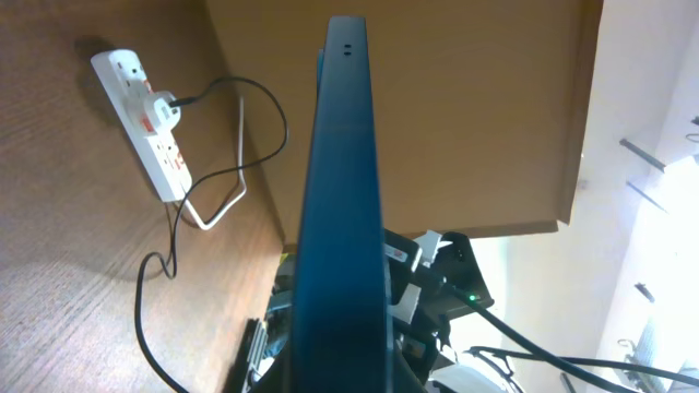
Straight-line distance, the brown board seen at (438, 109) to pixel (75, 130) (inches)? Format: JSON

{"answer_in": 27}

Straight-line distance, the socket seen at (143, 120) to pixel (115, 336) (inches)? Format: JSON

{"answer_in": 10}

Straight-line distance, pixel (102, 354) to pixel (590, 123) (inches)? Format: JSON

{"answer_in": 116}

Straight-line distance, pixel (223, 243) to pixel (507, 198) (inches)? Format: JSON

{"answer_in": 28}

